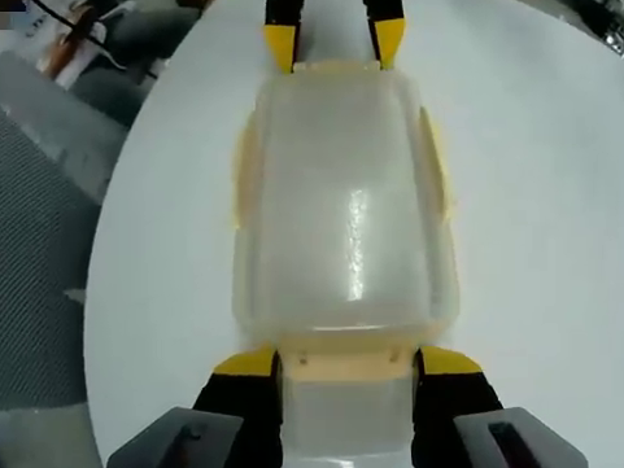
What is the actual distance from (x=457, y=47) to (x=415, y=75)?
7.7 cm

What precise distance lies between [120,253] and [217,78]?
15.7 centimetres

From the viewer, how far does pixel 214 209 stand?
0.516 ft

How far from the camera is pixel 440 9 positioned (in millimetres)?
213

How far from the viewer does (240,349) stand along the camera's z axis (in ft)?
0.432

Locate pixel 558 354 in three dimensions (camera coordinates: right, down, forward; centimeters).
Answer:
(14.7, 7.9, 10.5)

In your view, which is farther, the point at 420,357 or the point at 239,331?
the point at 239,331

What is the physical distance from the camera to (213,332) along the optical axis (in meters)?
0.136

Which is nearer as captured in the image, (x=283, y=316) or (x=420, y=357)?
(x=420, y=357)

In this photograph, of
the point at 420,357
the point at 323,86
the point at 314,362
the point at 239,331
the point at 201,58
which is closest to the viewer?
the point at 420,357

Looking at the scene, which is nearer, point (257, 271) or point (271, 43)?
point (257, 271)

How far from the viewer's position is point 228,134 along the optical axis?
0.570ft

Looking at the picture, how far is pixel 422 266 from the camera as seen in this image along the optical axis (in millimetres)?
128

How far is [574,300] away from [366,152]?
0.167 m

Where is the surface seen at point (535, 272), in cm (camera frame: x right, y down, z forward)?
(13.2, 2.6, 12.3)

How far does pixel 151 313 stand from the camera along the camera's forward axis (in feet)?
0.468

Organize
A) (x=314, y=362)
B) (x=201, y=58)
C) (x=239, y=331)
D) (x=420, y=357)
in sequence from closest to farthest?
1. (x=420, y=357)
2. (x=314, y=362)
3. (x=239, y=331)
4. (x=201, y=58)

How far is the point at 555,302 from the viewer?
115mm

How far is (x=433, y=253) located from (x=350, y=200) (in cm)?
5.1

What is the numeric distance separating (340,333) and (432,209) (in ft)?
0.262

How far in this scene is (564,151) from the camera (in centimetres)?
14.4

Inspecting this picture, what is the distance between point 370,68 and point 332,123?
0.061m

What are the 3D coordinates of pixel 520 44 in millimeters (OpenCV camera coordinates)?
(233, -219, 189)
